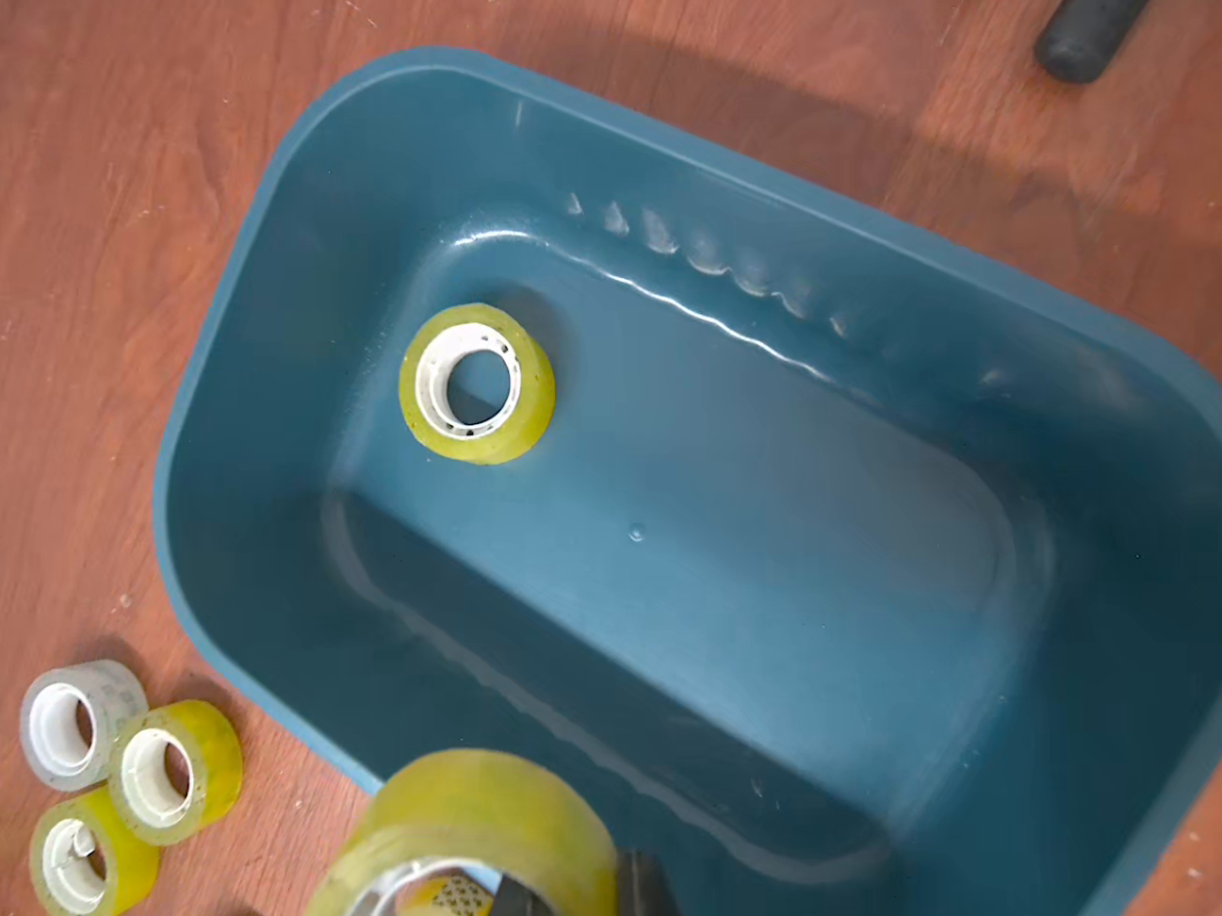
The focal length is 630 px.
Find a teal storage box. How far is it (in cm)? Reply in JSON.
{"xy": [887, 567], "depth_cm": 18.7}
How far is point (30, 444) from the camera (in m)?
0.28
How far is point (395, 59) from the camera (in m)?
0.16
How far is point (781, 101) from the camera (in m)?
0.20
